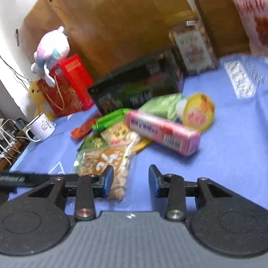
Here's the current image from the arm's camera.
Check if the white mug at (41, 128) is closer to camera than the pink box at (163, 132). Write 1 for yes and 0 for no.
0
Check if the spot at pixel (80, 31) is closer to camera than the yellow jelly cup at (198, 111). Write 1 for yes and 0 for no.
0
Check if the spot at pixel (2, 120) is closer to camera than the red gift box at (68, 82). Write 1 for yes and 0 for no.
0
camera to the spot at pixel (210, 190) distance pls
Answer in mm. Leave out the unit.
78
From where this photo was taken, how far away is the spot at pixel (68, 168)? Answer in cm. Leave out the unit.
25.2
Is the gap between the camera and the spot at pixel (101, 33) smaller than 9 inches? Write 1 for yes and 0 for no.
0
